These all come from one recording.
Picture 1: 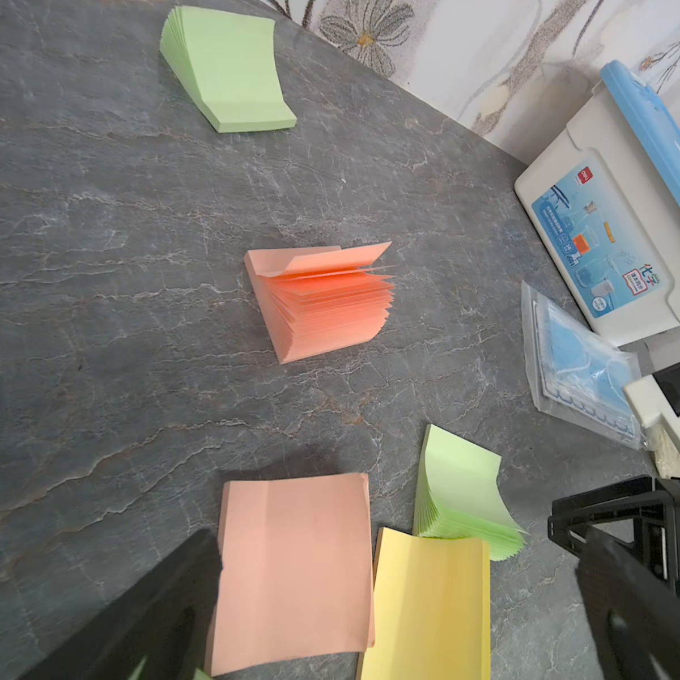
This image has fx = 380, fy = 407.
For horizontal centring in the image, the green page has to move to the right.
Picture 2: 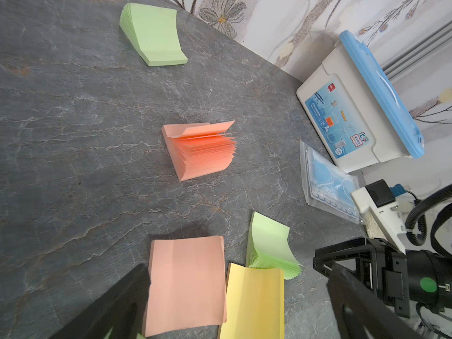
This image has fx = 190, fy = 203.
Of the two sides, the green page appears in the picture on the left.
